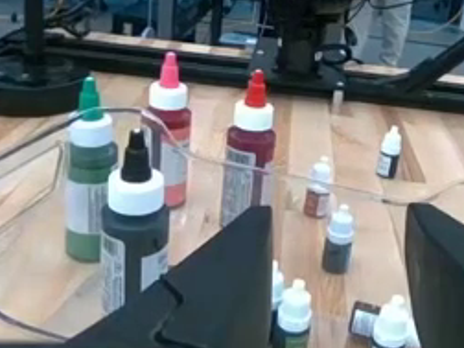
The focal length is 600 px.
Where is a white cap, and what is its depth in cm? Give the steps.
Location: (295, 299)
Edge pixels: (294, 280), (294, 332)
Size in pixels = 332 - 280 = 52 px
True size ≈ 2.7 cm
Distance from the camera = focal length · true size / size in pixels = 600 · 2.7 / 52 = 31.2 cm
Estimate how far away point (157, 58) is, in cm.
79.6
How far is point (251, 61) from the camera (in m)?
0.799
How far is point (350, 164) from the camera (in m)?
0.590
